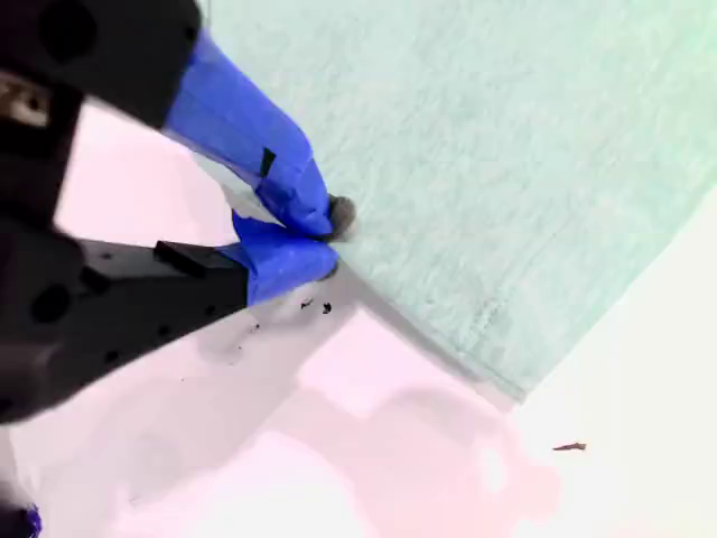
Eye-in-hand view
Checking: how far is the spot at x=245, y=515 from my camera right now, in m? 0.147 m
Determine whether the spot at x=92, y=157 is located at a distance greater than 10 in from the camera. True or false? false
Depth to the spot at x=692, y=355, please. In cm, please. 13.4 cm
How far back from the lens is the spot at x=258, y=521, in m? 0.146 m
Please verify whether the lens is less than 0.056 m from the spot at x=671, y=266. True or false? false
